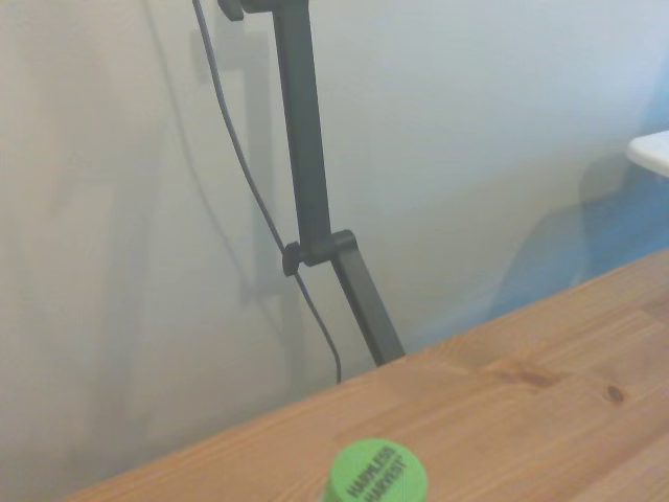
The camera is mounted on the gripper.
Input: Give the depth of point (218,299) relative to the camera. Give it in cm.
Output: 78.9 centimeters, roughly.
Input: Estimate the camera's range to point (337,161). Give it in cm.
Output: Roughly 78.4 centimeters.
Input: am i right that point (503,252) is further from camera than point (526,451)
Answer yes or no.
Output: Yes
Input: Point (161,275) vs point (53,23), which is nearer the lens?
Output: Point (53,23) is closer.
